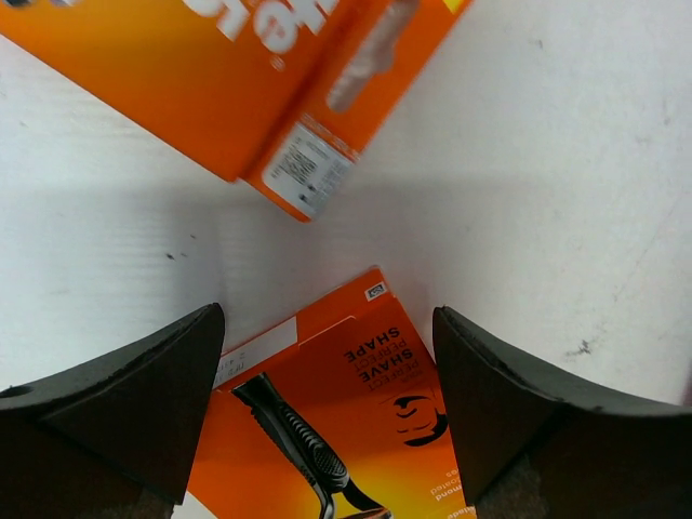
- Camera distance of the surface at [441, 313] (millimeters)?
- Depth: 140 millimeters.
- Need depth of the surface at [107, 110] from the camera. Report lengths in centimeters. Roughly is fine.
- The surface at [107, 110] sits about 12 centimeters away.
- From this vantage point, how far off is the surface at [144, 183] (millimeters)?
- About 133 millimeters from the camera.
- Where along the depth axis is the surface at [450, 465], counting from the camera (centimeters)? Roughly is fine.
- It's 16 centimeters away.
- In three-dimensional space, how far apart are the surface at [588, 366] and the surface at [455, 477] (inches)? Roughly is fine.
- Close to 3 inches.
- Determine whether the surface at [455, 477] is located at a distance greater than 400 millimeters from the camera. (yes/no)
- No
